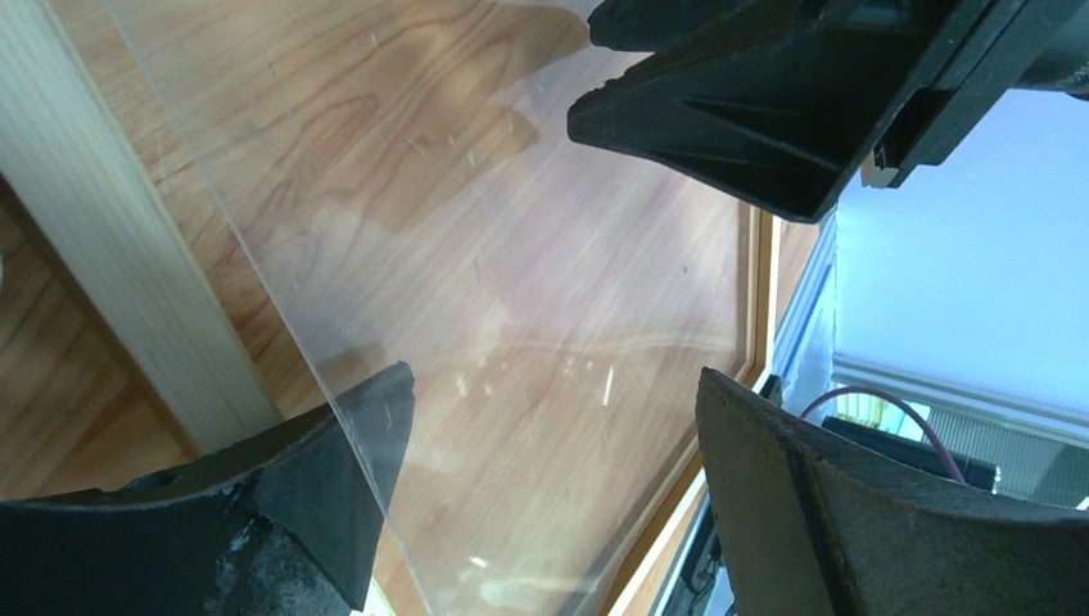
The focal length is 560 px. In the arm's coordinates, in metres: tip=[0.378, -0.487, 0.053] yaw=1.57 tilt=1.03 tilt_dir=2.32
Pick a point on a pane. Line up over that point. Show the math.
Pane: pixel (497, 256)
Going straight down, the gripper lands at: (446, 344)
Gap right in the image ~ 0.022 m
Gap up in the image ~ 0.025 m
Image right, in the arm's axes = (cos(yaw), sin(yaw)) = (cos(1.57), sin(1.57)) = (0.001, 1.000)
Image up, in the arm's axes = (-sin(yaw), cos(yaw)) = (-1.000, 0.001)
Move = gap right * image right + gap up * image up = 0.022 * (0.001, 1.000) + 0.025 * (-1.000, 0.001) = (-0.025, 0.022) m
New position = tip + move = (0.378, -0.487) + (-0.025, 0.022) = (0.353, -0.465) m
Length of the move = sqrt((-0.025)**2 + 0.022**2) = 0.033 m
Already lined up (within 0.02 m)? 0.033 >= 0.02, so no
